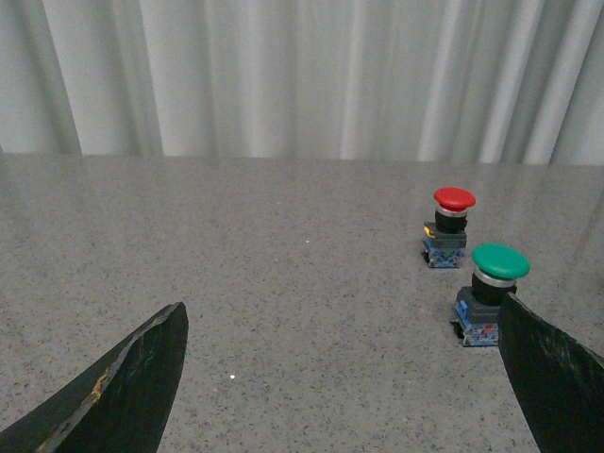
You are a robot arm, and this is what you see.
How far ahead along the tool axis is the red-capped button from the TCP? about 9.6 inches
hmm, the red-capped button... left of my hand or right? right
